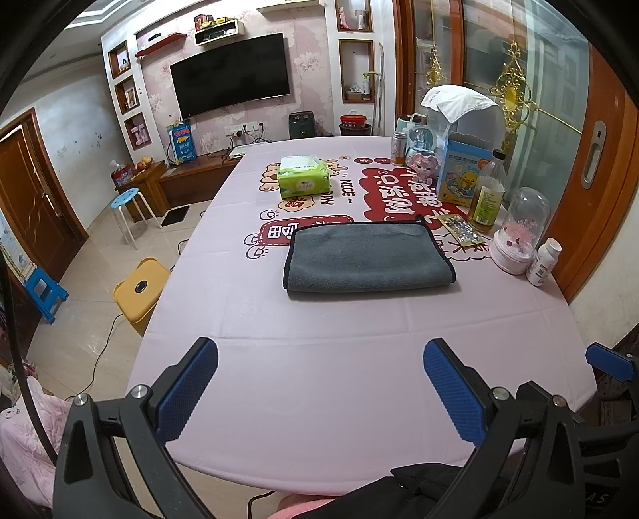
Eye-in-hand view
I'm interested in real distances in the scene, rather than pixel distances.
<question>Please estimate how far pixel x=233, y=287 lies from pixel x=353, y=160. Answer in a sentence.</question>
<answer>It's about 62.0 centimetres.</answer>
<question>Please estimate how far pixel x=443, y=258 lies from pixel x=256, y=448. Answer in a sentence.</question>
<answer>It's about 43.6 centimetres.</answer>
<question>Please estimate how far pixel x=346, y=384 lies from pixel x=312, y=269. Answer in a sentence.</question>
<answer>It's about 20.0 centimetres.</answer>
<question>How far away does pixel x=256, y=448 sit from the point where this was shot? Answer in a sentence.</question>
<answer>The camera is 25.1 centimetres from pixel x=256, y=448.</answer>
